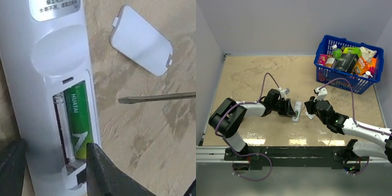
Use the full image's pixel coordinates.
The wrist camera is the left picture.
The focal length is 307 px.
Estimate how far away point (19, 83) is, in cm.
13.0
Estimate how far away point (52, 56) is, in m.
0.13
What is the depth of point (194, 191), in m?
0.33
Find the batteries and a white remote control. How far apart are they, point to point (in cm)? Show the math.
Batteries: pixel (78, 114), depth ≈ 15.0 cm
White remote control: pixel (27, 10), depth ≈ 11.6 cm
Gap in the image plane ≈ 4.6 cm
Depth gap = 15.0 - 11.6 = 3.4 cm
Distance = sqrt(gap in the image plane^2 + depth gap^2) = sqrt(4.6^2 + 3.4^2) = 5.7 cm
